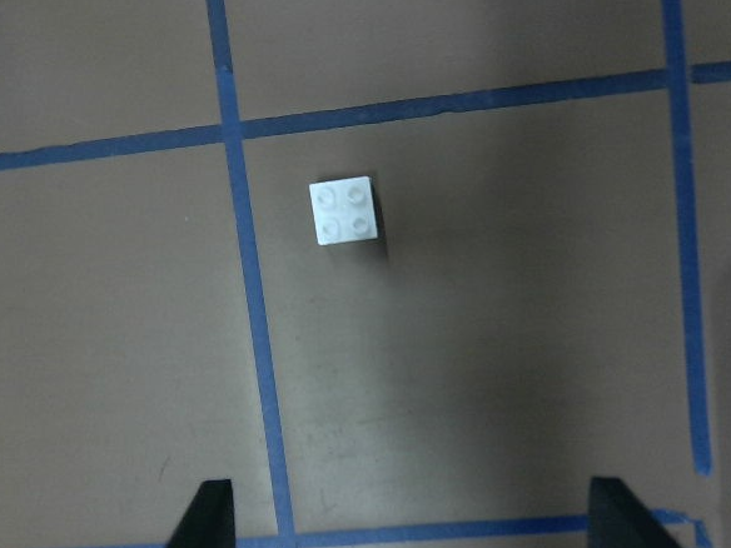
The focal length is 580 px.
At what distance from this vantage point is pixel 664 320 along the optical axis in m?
0.323

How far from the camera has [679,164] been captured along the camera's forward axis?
0.313 metres

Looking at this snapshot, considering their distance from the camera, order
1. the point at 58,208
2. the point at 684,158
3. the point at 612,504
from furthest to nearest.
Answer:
the point at 58,208 > the point at 684,158 > the point at 612,504

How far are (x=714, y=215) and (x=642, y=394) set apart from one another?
10.6 cm

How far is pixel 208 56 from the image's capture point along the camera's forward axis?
326mm

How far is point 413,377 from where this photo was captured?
0.338 metres

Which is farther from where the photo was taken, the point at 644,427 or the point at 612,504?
the point at 644,427

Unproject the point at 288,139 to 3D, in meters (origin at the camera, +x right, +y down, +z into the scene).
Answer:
(-0.044, -0.076, 0.329)

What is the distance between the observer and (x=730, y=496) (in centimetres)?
33.0

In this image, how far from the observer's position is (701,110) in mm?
310

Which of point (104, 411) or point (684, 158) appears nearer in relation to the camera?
point (684, 158)

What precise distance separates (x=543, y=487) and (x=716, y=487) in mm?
98

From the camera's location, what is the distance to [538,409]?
334mm

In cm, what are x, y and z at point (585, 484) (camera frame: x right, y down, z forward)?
(12.8, 12.3, 33.6)

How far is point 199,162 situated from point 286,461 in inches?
7.24

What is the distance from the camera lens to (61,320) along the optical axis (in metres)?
0.351

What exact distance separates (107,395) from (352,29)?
0.850 feet

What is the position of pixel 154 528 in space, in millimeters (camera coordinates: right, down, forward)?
(-131, 158, 360)

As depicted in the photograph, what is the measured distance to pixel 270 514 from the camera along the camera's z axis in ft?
1.159

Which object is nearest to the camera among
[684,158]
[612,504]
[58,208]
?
[612,504]

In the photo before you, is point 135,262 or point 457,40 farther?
point 135,262

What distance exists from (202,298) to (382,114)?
14.9cm

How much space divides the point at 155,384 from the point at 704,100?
34.9 centimetres
